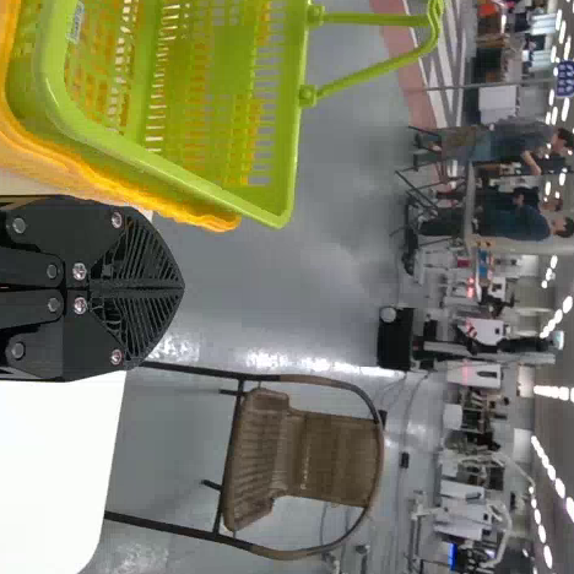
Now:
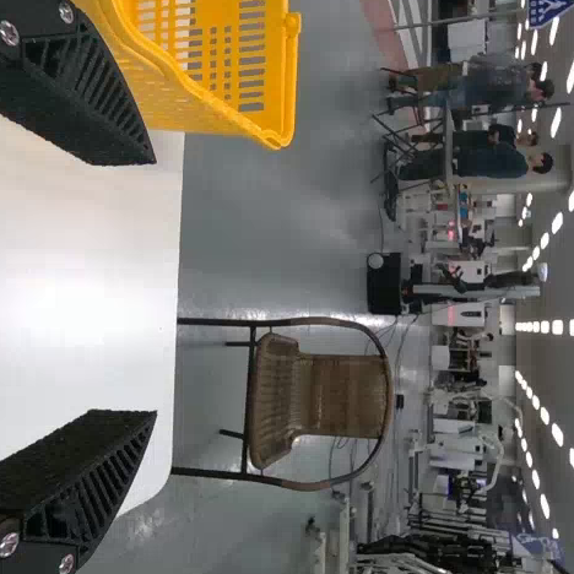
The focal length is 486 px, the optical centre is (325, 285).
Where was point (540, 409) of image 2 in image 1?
[555, 480]
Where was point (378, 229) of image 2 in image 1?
[394, 283]
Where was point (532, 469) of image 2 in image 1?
[545, 544]
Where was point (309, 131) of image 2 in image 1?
[328, 183]
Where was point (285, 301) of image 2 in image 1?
[287, 350]
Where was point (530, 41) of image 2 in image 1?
[561, 107]
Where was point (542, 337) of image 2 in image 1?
[561, 404]
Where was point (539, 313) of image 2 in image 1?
[559, 378]
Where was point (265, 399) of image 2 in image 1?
[247, 455]
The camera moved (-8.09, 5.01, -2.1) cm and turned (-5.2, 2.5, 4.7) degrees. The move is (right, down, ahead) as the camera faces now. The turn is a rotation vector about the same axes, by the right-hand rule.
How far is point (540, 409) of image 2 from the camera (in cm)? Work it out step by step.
Match in image 1: (555, 480)
Lens distortion: small
Without the rotation = (555, 480) rotated by (5.2, -2.5, -4.7) degrees = (536, 410)
Disparity in x = 536 - 540 = -4 px, too small to triangulate
Estimated depth ~ 808.7 cm
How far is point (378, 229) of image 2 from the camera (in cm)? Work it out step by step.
Match in image 1: (394, 283)
Lens distortion: small
Without the rotation = (394, 283) rotated by (5.2, -2.5, -4.7) degrees = (371, 234)
Disparity in x = 371 - 378 = -7 px, too small to triangulate
Estimated depth ~ 501.5 cm
